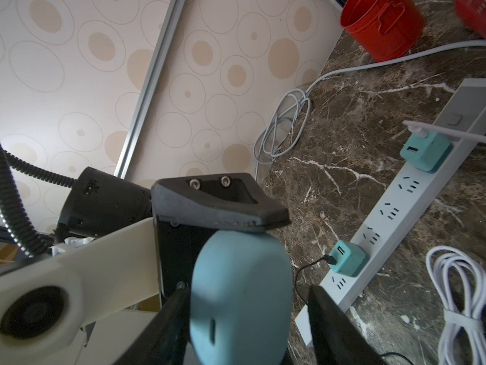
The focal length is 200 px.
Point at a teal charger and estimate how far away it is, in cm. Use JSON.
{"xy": [424, 152], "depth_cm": 23.9}
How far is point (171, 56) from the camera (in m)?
0.563
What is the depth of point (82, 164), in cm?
61.3
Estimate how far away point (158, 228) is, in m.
0.127
